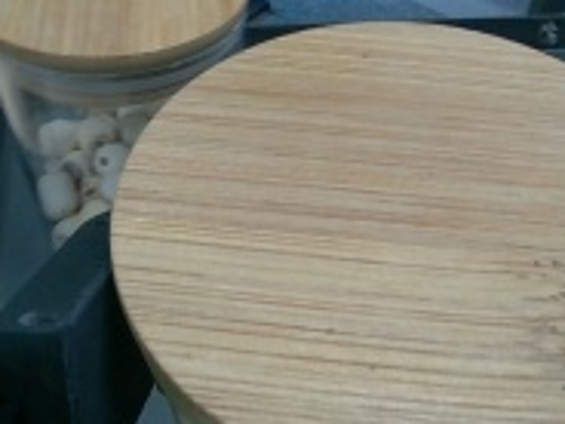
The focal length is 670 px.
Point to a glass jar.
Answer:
[93,19]

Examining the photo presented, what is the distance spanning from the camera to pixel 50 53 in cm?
14.1

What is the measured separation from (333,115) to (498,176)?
19 mm

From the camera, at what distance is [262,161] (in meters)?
0.068

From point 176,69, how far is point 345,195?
9.7 cm

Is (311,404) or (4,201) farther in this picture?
(4,201)

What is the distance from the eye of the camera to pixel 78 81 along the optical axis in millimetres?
148

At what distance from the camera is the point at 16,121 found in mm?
166

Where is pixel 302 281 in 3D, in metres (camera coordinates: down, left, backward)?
(0.006, -0.002, -0.058)

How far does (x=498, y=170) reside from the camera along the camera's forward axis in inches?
2.60

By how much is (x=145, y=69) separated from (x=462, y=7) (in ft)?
5.441

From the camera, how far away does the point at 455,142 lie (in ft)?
0.226

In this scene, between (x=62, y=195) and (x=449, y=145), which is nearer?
(x=449, y=145)

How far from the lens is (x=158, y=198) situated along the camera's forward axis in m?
0.065

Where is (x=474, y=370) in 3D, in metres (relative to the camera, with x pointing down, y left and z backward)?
(0.013, -0.015, -0.052)

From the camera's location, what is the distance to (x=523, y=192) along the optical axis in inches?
2.52

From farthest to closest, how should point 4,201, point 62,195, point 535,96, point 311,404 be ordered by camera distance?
point 4,201 > point 62,195 > point 535,96 > point 311,404
